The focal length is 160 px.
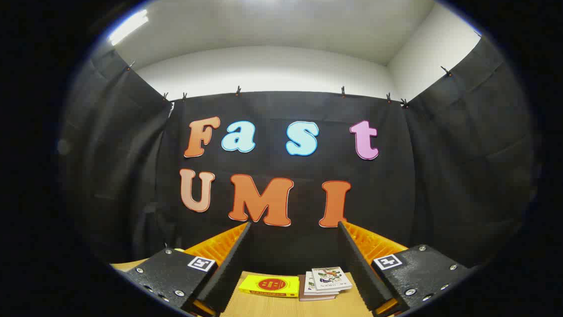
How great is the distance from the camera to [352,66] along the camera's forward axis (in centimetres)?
188.6

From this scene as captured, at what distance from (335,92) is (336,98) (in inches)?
3.69

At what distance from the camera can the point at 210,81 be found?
1.766 m

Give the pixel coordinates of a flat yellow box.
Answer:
(269,285)

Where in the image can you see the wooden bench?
(290, 312)

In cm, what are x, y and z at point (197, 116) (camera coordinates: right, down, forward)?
(-68.3, -38.5, 115.7)

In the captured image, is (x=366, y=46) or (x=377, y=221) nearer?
(x=377, y=221)

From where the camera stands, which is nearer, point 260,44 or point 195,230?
point 195,230

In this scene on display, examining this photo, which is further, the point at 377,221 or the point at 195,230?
the point at 195,230

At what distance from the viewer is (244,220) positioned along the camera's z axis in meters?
0.853

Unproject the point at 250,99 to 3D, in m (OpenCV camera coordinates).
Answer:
(-0.237, -0.498, 1.120)

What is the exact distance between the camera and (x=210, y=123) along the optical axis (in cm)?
110.7

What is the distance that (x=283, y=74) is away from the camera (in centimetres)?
181.3

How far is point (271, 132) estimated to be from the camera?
98.9 centimetres

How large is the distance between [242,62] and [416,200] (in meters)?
2.568

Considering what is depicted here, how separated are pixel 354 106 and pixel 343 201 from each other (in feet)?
2.296

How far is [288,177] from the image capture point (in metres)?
0.888

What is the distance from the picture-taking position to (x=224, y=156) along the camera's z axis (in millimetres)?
998

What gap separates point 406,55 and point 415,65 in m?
0.332
